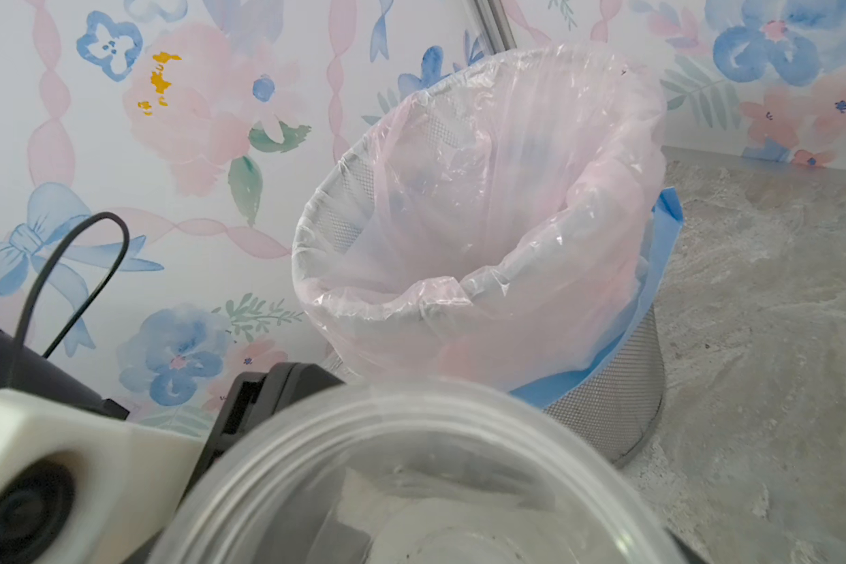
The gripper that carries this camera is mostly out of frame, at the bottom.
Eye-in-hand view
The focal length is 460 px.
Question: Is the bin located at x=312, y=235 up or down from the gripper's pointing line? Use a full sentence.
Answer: To aim directly at the bin located at x=312, y=235, the end effector must shift, in its own frame, down.

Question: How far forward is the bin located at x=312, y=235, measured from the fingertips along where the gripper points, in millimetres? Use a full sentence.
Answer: Counting only the direction the gripper points, the bin located at x=312, y=235 is ahead of the jaw tips by 285 millimetres.

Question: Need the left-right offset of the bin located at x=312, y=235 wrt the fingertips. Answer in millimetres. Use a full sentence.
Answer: The TCP must translate sideways to align with the bin located at x=312, y=235, by 89 millimetres left.

